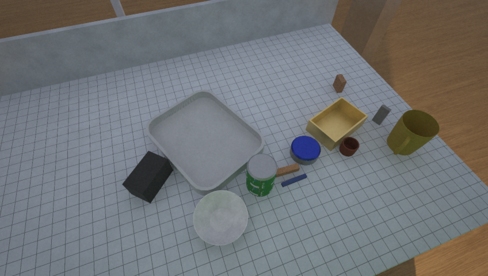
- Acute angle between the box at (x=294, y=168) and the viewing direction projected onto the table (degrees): 72
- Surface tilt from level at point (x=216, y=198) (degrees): 39
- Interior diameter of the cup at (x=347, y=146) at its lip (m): 0.04
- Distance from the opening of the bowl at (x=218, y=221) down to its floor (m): 0.03
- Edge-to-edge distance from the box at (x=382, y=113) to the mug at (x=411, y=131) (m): 0.04
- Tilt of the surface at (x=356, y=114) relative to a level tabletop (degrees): 90
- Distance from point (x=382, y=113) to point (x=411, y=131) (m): 0.13
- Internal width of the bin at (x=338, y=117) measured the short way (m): 0.09
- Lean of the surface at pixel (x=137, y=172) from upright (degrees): 90
